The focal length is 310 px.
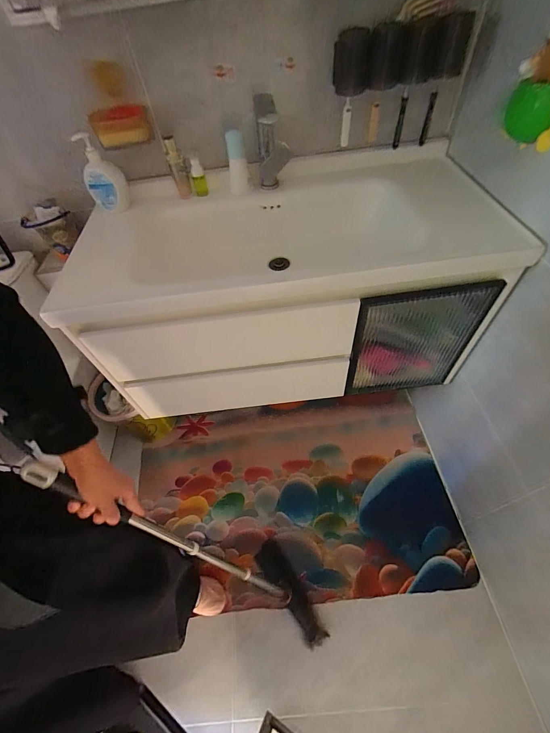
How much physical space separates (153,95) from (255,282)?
69.1 centimetres

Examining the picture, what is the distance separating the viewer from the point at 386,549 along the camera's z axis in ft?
3.37

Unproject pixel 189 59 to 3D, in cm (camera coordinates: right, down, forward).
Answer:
(-18.8, -67.5, 67.3)

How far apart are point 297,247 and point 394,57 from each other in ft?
1.43

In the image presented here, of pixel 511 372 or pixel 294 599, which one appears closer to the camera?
pixel 511 372

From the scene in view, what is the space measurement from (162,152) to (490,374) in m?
1.05

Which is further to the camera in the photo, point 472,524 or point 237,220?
point 472,524

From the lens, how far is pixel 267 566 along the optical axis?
3.492 ft

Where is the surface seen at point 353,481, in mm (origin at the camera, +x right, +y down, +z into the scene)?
(294, 435, 1172)

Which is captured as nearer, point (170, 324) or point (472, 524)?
point (170, 324)

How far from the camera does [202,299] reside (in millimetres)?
632

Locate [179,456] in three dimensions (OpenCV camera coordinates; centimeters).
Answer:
(-40.2, 37.8, 129.0)

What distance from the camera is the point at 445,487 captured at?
3.784ft

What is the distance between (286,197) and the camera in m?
0.86

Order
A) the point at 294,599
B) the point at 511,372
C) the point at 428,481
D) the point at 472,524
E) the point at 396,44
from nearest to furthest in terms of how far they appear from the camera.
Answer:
the point at 396,44 → the point at 511,372 → the point at 294,599 → the point at 472,524 → the point at 428,481

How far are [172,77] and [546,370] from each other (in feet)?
3.78

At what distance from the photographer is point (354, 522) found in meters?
1.08

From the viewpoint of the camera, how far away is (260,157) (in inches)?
30.85

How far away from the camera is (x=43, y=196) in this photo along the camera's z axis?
2.784 feet

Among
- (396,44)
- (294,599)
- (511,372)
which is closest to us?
(396,44)

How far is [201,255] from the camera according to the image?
35.47 inches

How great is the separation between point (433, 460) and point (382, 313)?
710 mm

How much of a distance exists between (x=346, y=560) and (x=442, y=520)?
372 mm
